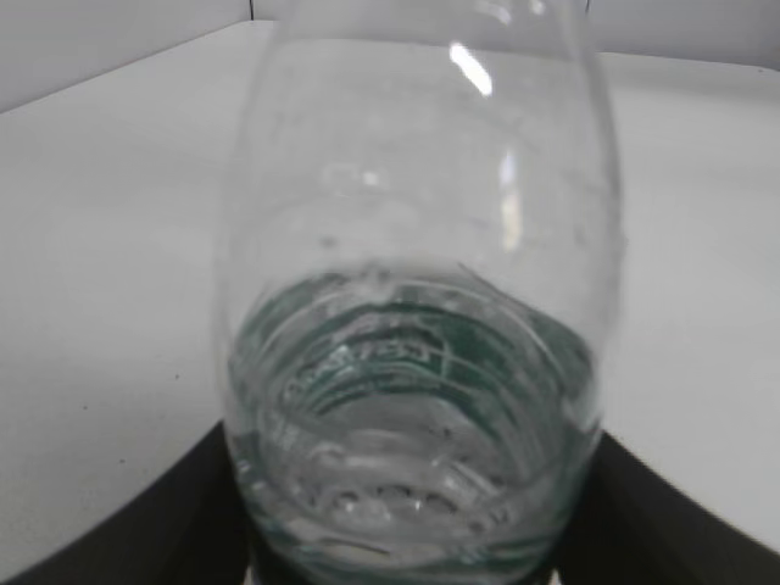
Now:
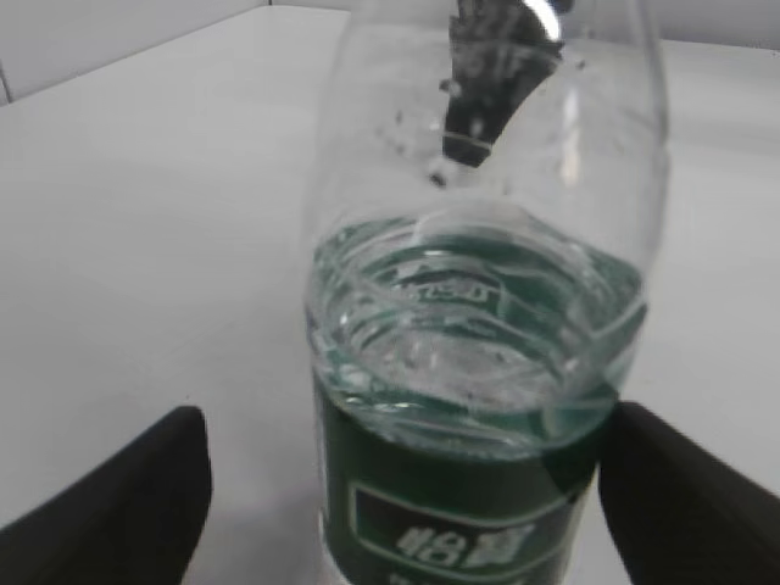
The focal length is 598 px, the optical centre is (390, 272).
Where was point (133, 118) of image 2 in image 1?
[94, 139]
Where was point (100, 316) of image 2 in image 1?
[33, 361]
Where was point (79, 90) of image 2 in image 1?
[41, 110]
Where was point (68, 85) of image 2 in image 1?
[30, 104]
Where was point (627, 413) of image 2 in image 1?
on the gripper
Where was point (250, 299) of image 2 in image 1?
[199, 339]
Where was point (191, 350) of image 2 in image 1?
[129, 399]
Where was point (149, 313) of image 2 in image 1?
[87, 357]
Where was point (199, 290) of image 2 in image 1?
[145, 330]
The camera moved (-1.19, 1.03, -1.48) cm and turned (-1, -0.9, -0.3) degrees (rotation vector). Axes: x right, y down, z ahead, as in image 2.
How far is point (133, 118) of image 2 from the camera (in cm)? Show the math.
Same point in image 1: (94, 139)
Lens distortion: small
Without the rotation = (94, 139) rotated by (1, 0.9, 0.3) degrees = (105, 128)
Parallax in x = 105 - 133 = -28 px
Pixels from centre = 105 - 390 = -285 px
Depth = (focal length * move right - pixels from centre * move ahead) / parallax = (598 * (-1.19) - (-285) * (-1.48)) / (-28) = (-711.62 - 421.8) / (-28) = -1133.42 / (-28) = 40.5 cm
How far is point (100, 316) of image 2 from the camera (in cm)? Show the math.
Same point in image 1: (33, 361)
Lens distortion: small
Without the rotation = (33, 361) rotated by (1, 0.9, 0.3) degrees = (46, 348)
Parallax in x = 46 - 100 = -54 px
Pixels from centre = 46 - 390 = -344 px
Depth = (focal length * move right - pixels from centre * move ahead) / parallax = (598 * (-1.19) - (-344) * (-1.48)) / (-54) = (-711.62 - 509.12) / (-54) = -1220.74 / (-54) = 22.6 cm
